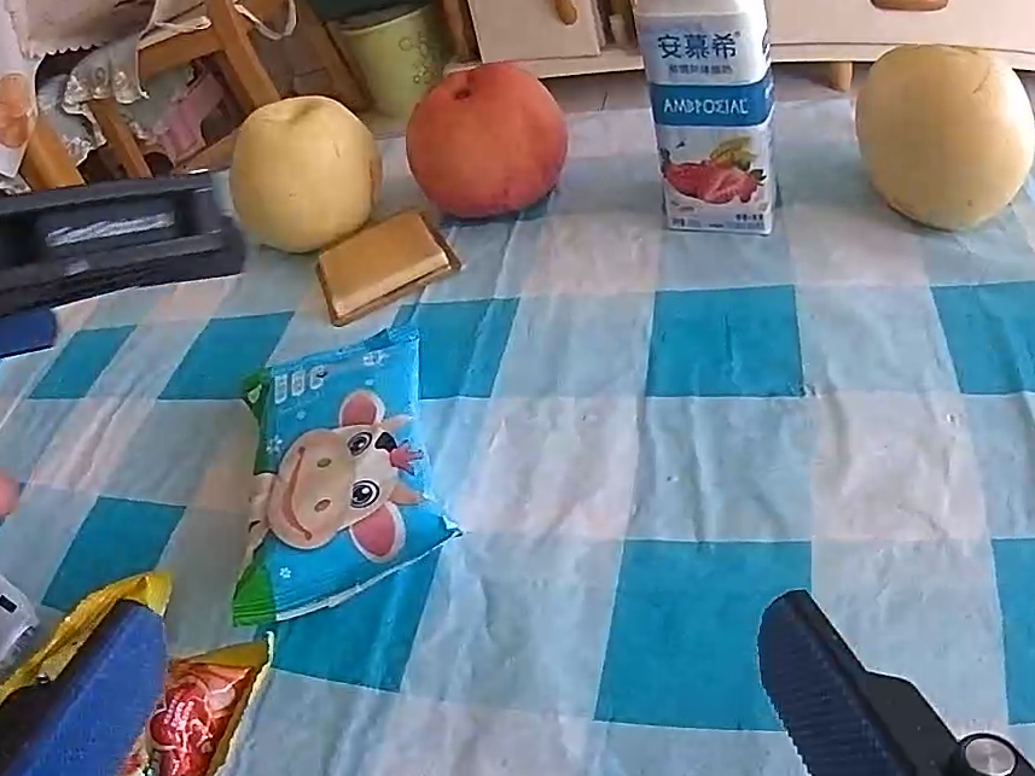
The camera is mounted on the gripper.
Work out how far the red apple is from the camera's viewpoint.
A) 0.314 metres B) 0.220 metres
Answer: A
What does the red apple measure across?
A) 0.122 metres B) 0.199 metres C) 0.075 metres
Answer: C
